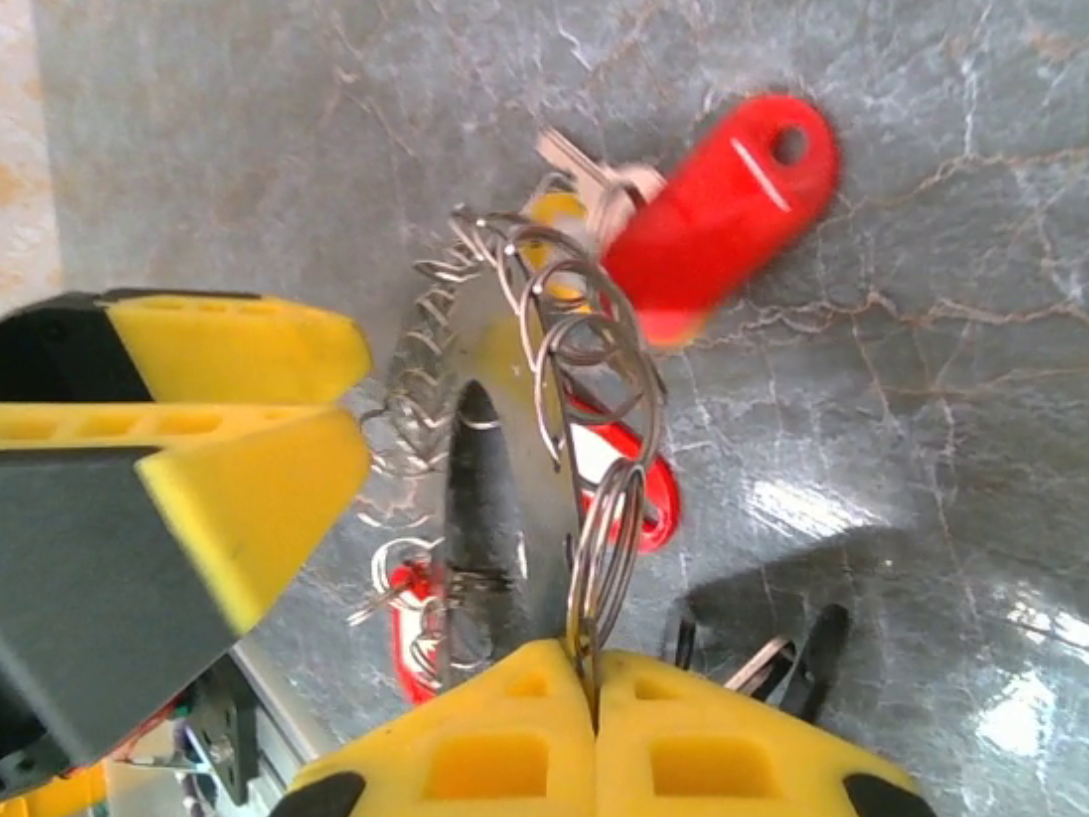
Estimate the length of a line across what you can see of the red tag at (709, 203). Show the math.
True size: about 2.0 cm
Edge pixels: (678, 172), (768, 262)
Size in pixels = sqrt((768 - 678)^2 + (262 - 172)^2) = 127 px
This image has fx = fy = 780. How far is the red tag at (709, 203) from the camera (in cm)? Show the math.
Depth = focal length * true size / size in pixels = 780 * 2.0 / 127 = 12.3 cm
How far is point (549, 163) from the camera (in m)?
0.160
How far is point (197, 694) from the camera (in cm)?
40.7
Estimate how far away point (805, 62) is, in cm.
11.6
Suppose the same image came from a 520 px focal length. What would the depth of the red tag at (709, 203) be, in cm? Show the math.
Depth = focal length * true size / size in pixels = 520 * 2.0 / 127 = 8.2 cm
